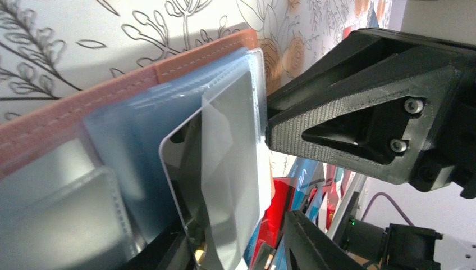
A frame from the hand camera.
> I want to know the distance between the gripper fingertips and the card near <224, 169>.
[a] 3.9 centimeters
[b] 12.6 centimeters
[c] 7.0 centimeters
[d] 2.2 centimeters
d
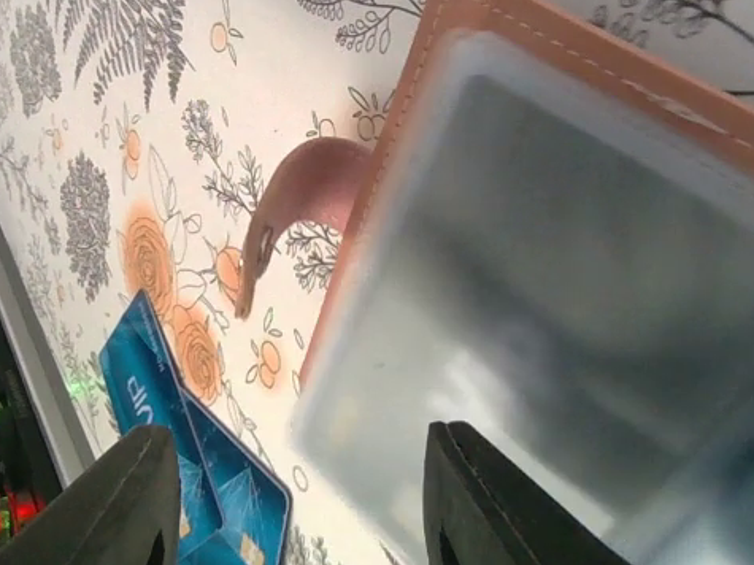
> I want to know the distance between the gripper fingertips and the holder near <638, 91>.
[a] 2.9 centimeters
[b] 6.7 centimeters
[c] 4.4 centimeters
b
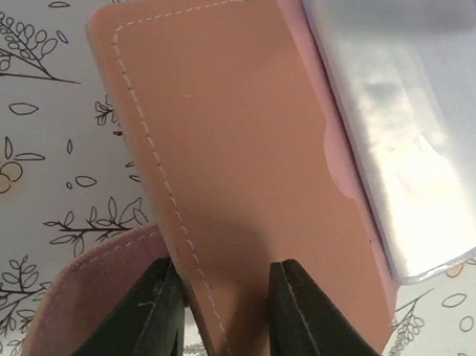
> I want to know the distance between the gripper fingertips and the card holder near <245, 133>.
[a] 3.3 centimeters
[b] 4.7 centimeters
a
